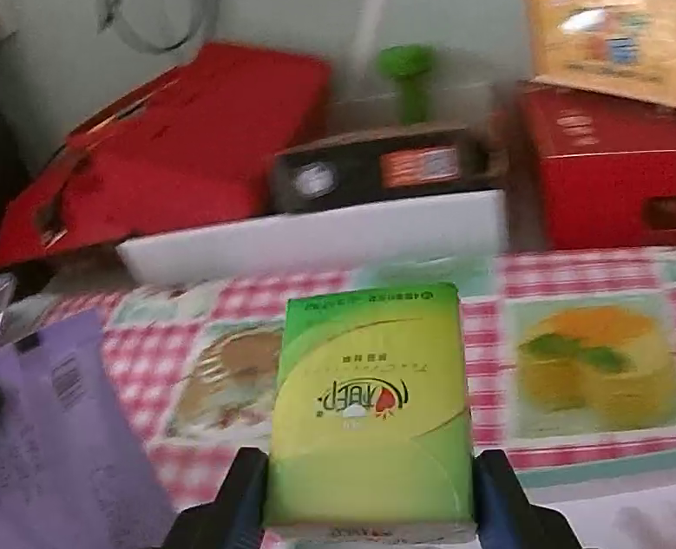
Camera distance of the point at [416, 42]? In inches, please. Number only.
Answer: 26.2
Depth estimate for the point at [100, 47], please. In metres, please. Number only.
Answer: 0.757
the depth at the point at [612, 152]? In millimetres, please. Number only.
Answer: 436
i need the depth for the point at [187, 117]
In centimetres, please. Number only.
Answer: 57.5
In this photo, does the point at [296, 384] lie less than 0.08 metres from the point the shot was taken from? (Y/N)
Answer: N
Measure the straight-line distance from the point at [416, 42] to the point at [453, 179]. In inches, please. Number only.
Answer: 12.2
